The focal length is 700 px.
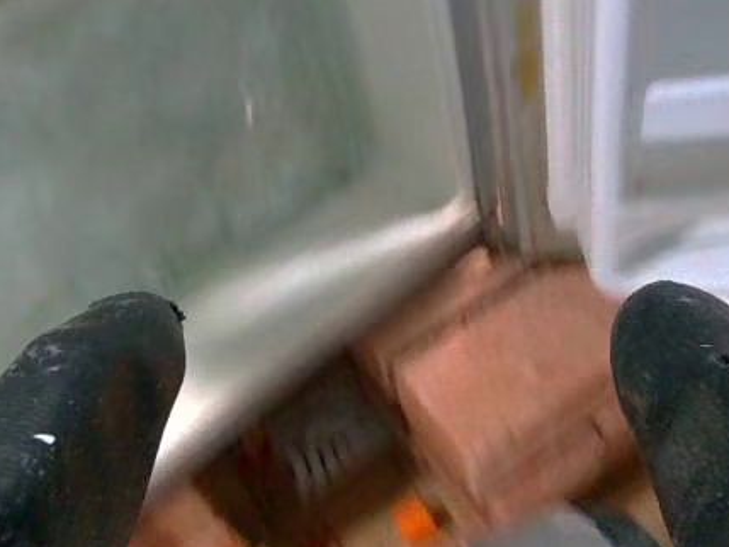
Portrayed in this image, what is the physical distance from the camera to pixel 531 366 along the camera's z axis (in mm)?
481

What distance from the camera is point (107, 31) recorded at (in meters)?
0.376

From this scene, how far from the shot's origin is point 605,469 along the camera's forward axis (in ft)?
1.799

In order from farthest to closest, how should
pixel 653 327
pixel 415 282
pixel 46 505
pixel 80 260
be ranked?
pixel 415 282 → pixel 80 260 → pixel 653 327 → pixel 46 505

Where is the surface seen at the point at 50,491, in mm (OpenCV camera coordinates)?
(-29, 20, 61)

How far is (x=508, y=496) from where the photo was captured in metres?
0.502

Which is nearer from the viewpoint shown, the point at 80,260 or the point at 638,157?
the point at 638,157

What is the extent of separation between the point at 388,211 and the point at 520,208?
11.2 centimetres

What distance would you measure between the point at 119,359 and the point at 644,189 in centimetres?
29.3

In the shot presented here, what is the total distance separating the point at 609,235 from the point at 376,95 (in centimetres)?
21.7

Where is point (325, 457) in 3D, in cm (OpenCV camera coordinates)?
(-3.9, 18.5, 67.9)

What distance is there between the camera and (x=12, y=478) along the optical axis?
0.058 m

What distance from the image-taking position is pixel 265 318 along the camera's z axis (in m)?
0.491

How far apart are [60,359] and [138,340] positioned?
13 mm

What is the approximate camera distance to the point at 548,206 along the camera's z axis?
17.33 inches

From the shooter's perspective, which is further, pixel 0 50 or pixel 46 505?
pixel 0 50

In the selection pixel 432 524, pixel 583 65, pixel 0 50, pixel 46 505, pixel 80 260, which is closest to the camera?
pixel 46 505

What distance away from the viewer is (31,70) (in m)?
0.360

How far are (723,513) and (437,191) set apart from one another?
1.477ft

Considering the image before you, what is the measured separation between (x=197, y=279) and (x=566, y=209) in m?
0.269

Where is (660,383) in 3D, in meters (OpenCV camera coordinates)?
(0.037, 0.014, 0.086)

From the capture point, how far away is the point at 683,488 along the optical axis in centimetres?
8.1

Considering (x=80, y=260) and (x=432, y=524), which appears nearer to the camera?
(x=80, y=260)
